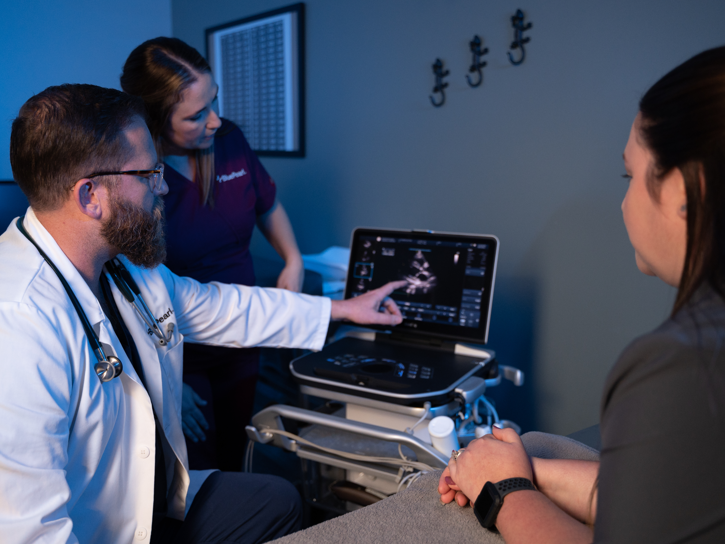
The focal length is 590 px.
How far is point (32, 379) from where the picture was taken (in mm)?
865

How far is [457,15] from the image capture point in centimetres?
215

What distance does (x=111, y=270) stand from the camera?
1.23 meters

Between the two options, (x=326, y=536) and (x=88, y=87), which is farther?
(x=88, y=87)

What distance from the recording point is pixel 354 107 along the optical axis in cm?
261

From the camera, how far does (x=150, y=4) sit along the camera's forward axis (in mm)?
3699

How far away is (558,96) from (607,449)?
1.62 metres

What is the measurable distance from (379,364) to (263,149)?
1929 millimetres

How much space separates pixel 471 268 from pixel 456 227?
707 millimetres

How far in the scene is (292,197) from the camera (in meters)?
3.04

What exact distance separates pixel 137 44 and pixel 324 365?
3033 millimetres

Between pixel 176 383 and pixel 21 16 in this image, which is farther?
pixel 21 16

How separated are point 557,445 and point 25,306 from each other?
936 millimetres

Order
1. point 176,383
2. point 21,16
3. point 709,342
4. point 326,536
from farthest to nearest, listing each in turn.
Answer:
point 21,16 → point 176,383 → point 326,536 → point 709,342

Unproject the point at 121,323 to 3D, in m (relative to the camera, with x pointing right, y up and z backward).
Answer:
(-0.49, -0.11, -1.19)

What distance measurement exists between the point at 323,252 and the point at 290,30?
108 cm

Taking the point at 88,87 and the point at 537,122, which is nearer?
the point at 88,87

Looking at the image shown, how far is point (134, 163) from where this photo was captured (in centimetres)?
112

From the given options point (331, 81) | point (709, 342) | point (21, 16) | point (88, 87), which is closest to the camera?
point (709, 342)

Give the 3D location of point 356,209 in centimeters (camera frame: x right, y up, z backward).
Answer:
(-3, 29, -270)

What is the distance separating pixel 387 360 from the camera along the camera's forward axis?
155 centimetres

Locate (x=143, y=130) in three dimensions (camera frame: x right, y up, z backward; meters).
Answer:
(-0.43, 0.28, -1.15)

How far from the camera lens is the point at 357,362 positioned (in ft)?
5.04
